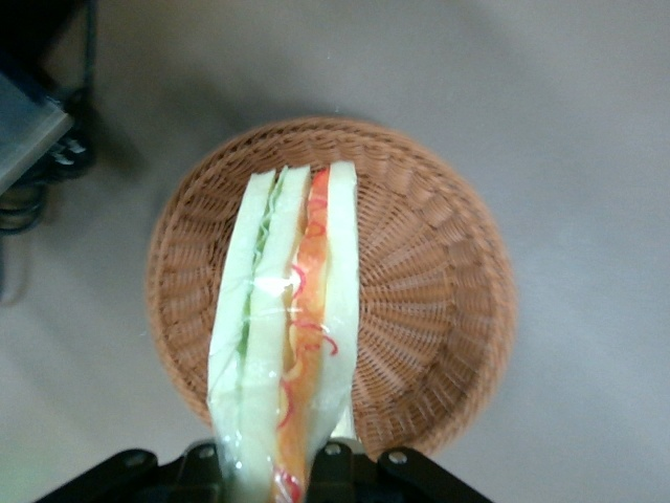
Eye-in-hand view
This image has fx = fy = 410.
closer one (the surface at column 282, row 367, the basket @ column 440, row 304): The surface at column 282, row 367.
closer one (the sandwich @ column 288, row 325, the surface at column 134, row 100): The sandwich @ column 288, row 325.
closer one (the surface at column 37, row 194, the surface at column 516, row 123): The surface at column 516, row 123.
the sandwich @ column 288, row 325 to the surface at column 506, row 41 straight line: 29.8 cm.
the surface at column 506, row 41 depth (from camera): 30.7 cm.
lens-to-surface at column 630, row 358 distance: 33.8 cm.
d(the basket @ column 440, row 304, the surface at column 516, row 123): 15.6 cm.
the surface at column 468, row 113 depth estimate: 32.0 cm.
